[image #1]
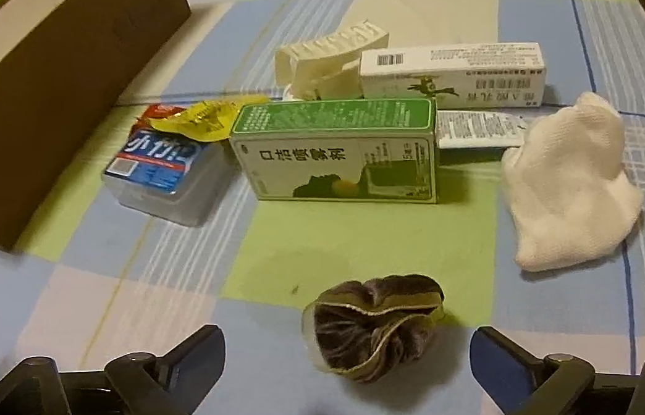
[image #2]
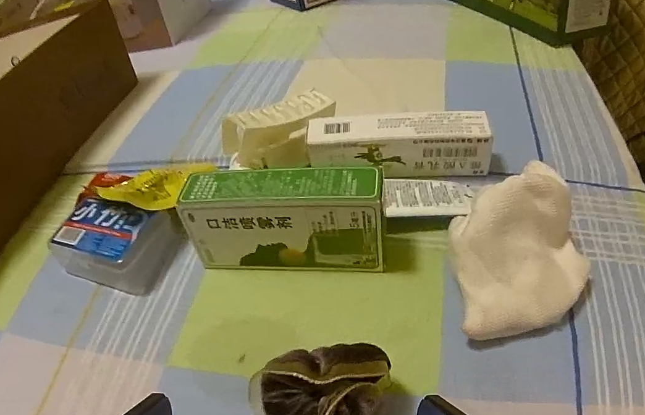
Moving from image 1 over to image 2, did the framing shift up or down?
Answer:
Up.
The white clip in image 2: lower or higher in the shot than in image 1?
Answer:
Lower.
